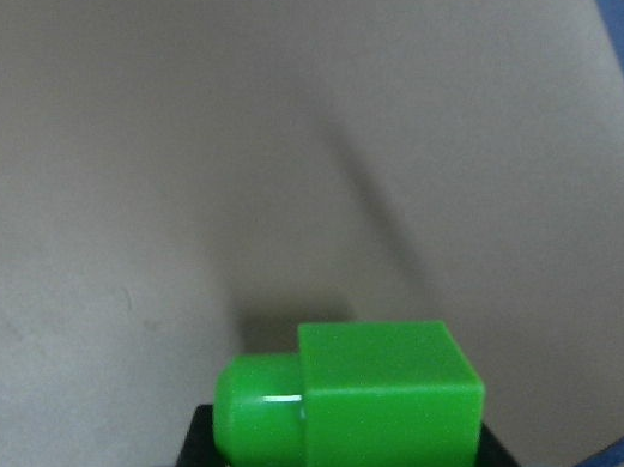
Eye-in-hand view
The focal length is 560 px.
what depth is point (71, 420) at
167 mm
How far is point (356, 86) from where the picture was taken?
150 mm
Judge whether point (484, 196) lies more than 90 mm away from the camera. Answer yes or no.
yes
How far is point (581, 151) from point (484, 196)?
31 mm
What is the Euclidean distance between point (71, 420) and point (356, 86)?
130 mm
